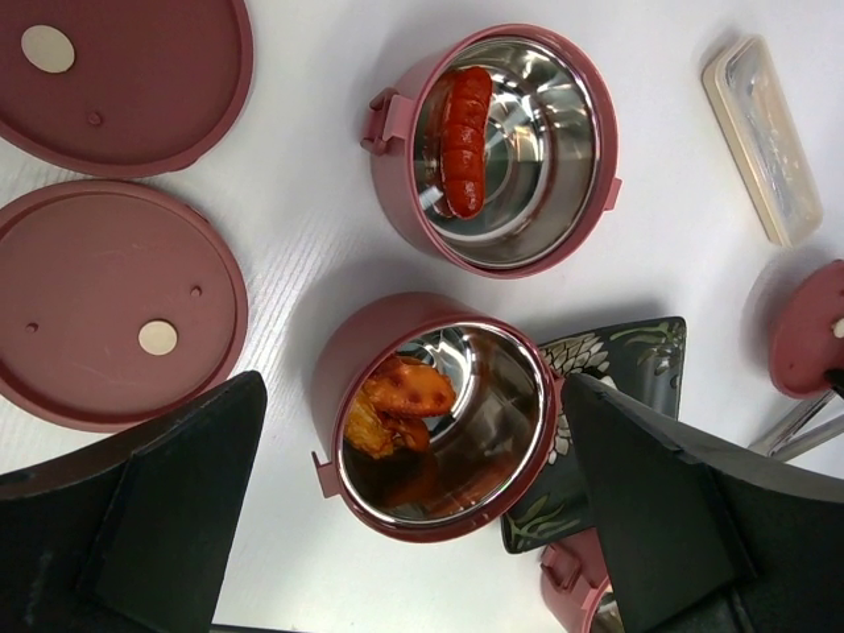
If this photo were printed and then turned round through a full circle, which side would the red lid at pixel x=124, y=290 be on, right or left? Left.
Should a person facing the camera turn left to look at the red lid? No.
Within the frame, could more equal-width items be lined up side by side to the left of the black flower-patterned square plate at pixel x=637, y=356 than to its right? Yes.
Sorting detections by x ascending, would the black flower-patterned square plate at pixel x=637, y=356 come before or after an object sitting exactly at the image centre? After.
